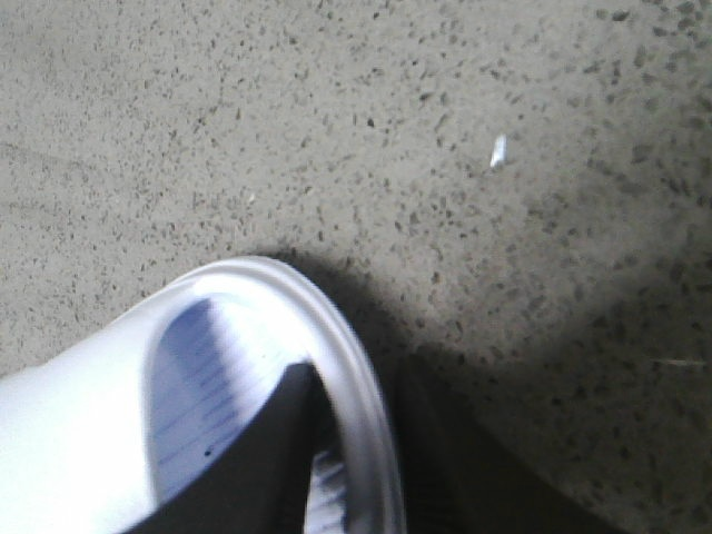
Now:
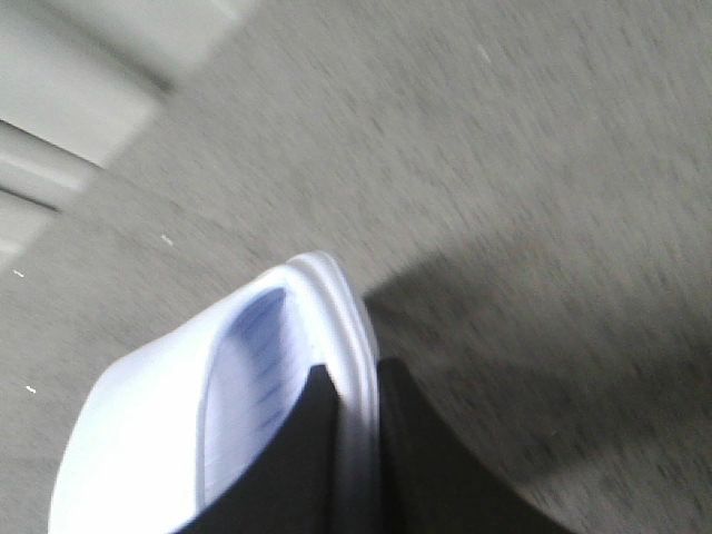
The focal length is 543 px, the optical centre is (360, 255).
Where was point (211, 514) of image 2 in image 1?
on the gripper
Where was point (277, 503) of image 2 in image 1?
on the gripper
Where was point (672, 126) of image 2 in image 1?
out of view
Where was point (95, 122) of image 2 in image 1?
out of view
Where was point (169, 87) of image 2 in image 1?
out of view
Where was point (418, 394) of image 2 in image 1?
on the gripper
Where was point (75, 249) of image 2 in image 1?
out of view
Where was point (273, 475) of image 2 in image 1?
on the gripper
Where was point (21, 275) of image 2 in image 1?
out of view
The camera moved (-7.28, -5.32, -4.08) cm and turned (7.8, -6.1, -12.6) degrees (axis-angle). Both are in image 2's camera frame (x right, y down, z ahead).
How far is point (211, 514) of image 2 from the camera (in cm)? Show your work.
In image 1: it moves with the camera, so can't triangulate
Estimated depth ≈ 6.5 cm
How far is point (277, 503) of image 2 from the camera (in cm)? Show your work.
In image 1: it moves with the camera, so can't triangulate
Estimated depth ≈ 6.7 cm
